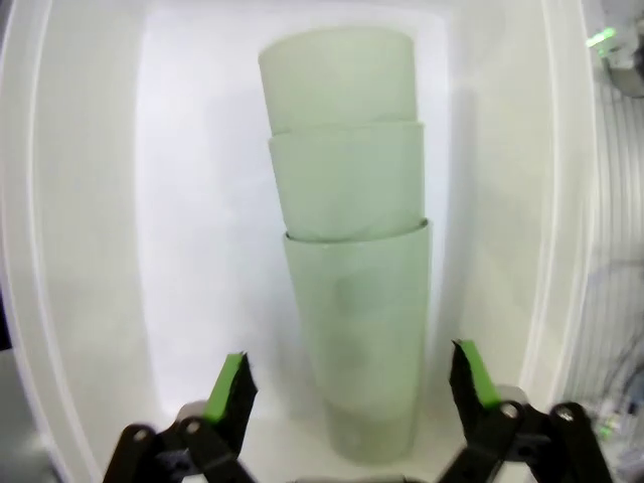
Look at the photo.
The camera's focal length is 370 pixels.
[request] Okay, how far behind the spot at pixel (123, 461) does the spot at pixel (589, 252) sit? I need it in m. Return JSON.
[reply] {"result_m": 0.436}
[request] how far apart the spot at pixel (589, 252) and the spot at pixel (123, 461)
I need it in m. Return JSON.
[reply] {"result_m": 0.669}
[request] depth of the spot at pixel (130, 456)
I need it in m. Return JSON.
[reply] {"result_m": 0.075}
